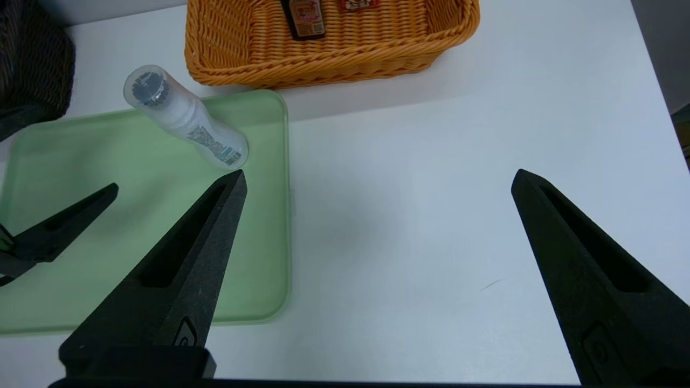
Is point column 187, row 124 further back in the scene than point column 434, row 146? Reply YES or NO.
NO
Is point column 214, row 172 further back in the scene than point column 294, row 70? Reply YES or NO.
YES
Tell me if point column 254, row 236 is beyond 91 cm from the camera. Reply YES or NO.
NO
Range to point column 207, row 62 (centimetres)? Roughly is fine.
38
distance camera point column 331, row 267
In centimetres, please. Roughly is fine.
37
